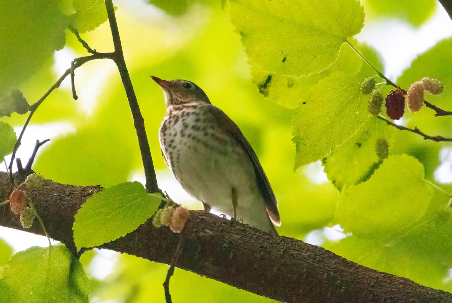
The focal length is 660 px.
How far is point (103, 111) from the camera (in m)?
0.67
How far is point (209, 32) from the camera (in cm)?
64.7
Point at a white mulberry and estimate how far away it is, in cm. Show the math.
Position in the image: (416, 96)
Edge pixels: (413, 112), (418, 81)
Size in pixels = √((418 − 413)² + (112 − 81)²) = 31 px
Physical size ≈ 2.2 cm
Depth = focal length × physical size ÷ size in pixels = 660 × 2.2 ÷ 31 = 46.8 cm
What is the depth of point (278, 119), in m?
0.68
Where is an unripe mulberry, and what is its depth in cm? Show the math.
Position in the image: (395, 104)
Edge pixels: (393, 119), (398, 87)
Size in pixels = √((398 − 393)² + (119 − 87)²) = 32 px
Physical size ≈ 2.2 cm
Depth = focal length × physical size ÷ size in pixels = 660 × 2.2 ÷ 32 = 45.4 cm
